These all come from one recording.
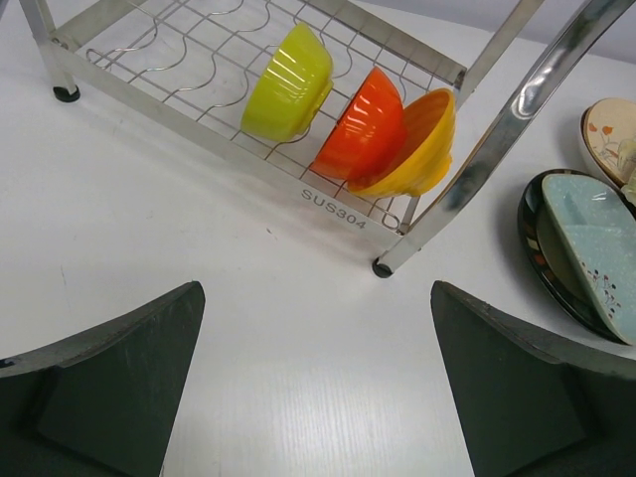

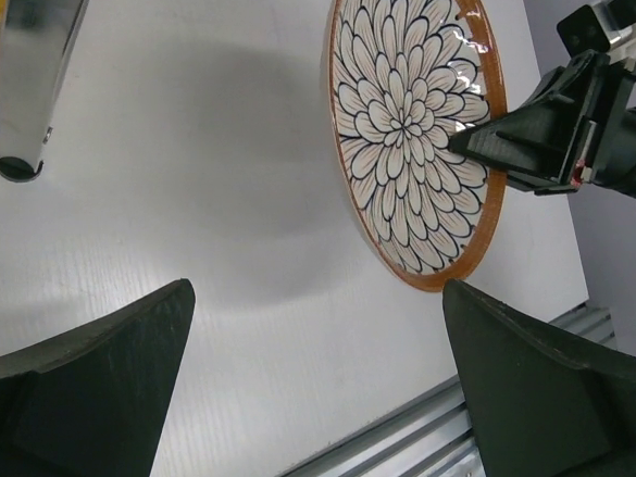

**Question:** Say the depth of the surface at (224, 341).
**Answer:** 31.2 centimeters.

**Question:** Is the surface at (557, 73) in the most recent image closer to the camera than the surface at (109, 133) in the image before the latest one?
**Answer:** Yes.

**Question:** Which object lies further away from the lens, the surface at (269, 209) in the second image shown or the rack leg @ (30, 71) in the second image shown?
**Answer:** The surface at (269, 209) in the second image shown.

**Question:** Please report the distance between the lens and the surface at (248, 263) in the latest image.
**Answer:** 33.1 centimeters.

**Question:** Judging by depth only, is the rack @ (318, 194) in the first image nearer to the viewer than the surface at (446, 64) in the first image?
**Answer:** Yes.

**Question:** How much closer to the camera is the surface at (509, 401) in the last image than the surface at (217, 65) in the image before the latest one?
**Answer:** 37.4 centimeters.

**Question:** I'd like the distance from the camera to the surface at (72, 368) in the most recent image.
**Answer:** 7.9 centimeters.

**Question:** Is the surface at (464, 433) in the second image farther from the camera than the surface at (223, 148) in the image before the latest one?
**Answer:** Yes.

